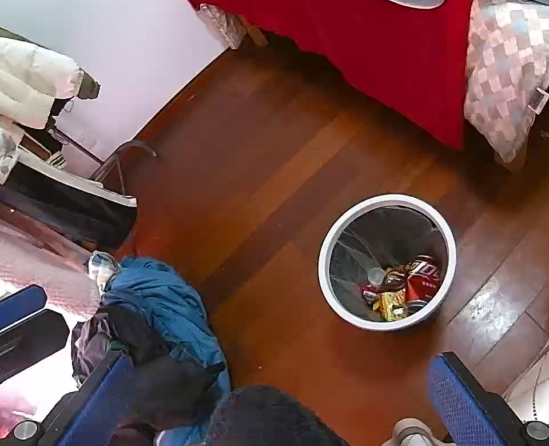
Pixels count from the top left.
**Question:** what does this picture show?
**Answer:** a white-rimmed trash bin with some rubbish in it on a wooden floor, with clothes and fabric around the edges of the room.

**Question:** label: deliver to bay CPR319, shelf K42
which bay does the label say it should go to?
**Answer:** bay CPR319

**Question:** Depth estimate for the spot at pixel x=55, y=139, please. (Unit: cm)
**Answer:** 97.5

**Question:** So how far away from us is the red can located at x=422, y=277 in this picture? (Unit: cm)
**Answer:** 62.9

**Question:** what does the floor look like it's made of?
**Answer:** it looks like it's made of dark reddish-brown wood planks.

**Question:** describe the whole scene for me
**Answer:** it's a top-down view of a room with a dark wood floor and a round, white-rimmed trash bin holding a red can and some wrappers. a pile of blue and dark fabric lies on the left, near a rack or chair with clothes on it. red cloth and a patterned pastel fabric hang down at the top, and parts of the gripper show along the edges.

